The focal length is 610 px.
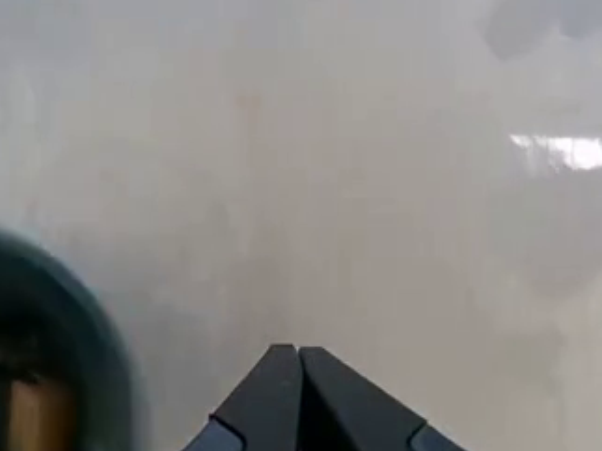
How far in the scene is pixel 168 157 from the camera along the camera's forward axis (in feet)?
0.488

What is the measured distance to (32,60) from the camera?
13.9 centimetres

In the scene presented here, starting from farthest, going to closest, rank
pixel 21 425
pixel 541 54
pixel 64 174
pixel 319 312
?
pixel 541 54
pixel 319 312
pixel 64 174
pixel 21 425

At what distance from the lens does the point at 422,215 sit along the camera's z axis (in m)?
0.173

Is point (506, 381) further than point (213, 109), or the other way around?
point (506, 381)

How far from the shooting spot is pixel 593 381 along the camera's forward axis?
189 mm

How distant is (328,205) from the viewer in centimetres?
16.3

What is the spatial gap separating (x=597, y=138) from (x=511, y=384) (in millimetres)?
80

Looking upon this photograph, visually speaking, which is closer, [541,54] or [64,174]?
[64,174]

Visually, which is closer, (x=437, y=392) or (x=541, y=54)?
(x=437, y=392)

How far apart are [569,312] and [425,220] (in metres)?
0.054

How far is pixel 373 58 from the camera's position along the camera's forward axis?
0.172 m

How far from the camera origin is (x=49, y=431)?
0.121 m

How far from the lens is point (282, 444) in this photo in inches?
2.67

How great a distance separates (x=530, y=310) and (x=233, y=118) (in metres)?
0.102

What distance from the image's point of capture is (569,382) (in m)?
0.186

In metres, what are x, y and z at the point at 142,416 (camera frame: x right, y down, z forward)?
(-0.038, 0.046, 0.140)

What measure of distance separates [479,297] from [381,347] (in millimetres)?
34

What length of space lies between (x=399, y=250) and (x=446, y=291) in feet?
0.060

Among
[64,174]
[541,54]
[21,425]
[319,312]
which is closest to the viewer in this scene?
[21,425]

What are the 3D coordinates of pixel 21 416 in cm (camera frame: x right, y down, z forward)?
(-5.9, 4.0, 11.9)

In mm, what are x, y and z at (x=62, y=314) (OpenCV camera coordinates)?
(-55, 20, 133)

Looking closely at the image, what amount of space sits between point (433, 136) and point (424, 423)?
115 mm
